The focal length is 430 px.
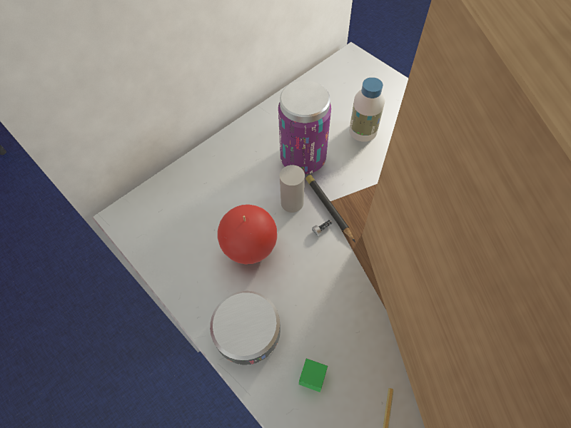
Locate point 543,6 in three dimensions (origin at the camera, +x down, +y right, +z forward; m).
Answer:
(-0.127, 0.157, 0.261)

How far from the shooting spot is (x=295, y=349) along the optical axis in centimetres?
53.2

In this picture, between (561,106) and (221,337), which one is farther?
(221,337)

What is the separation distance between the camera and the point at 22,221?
1.700 m

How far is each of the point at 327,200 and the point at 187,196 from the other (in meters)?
0.213

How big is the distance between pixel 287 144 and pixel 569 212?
1.439ft

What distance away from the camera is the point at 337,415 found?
494 mm

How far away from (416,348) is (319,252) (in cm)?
18.9

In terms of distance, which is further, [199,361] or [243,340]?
[199,361]

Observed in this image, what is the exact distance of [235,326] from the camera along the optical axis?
51.3 cm

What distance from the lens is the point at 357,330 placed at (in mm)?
543

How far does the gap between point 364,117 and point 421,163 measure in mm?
304

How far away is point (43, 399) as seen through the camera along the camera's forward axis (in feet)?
4.473

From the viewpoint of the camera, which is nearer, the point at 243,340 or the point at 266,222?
the point at 243,340

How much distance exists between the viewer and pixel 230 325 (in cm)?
51.4

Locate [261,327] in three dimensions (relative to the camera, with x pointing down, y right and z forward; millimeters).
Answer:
(136, -29, 512)

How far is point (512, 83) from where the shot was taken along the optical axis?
232 millimetres

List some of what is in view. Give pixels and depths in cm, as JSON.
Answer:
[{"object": "block", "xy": [312, 375], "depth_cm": 49.1}, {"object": "can", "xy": [245, 327], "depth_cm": 51.2}, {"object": "bottle", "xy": [367, 110], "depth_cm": 63.9}, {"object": "pen", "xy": [329, 206], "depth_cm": 62.4}]
